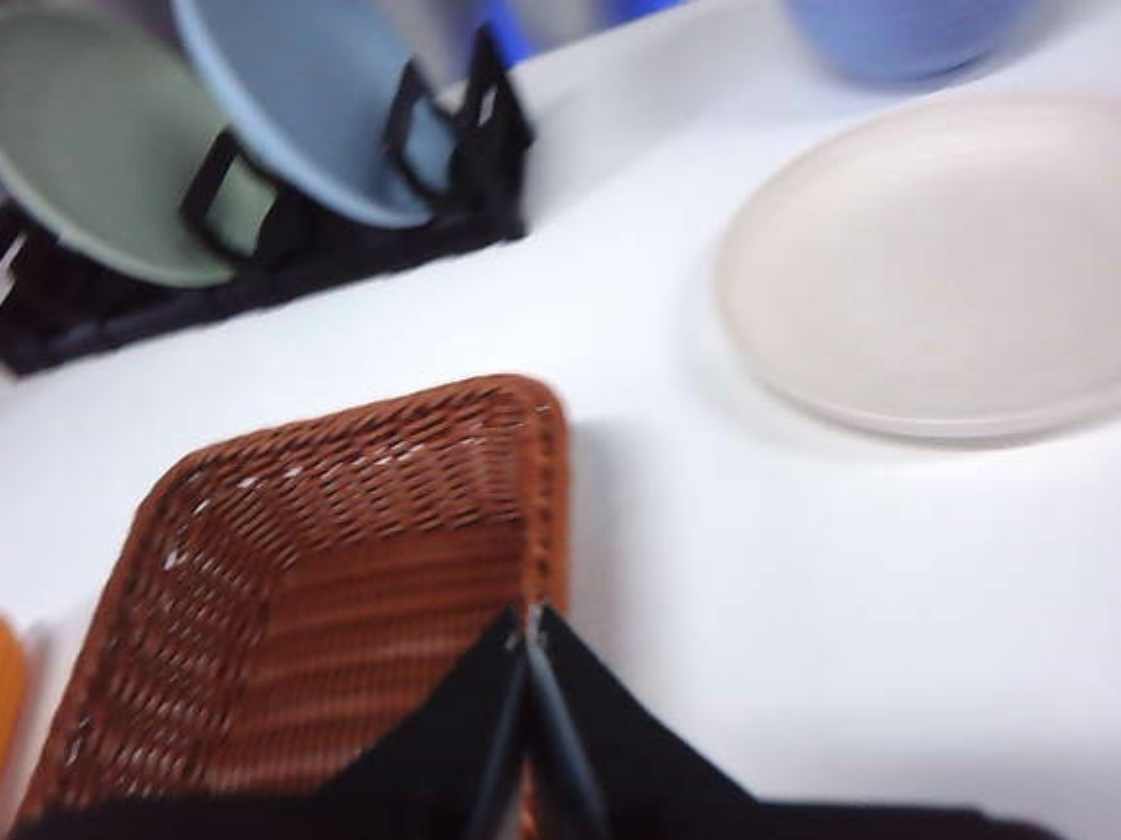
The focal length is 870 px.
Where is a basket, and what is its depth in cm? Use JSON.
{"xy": [312, 570], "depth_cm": 39.5}
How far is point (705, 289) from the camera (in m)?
0.434
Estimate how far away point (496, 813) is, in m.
0.094
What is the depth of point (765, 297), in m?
0.393
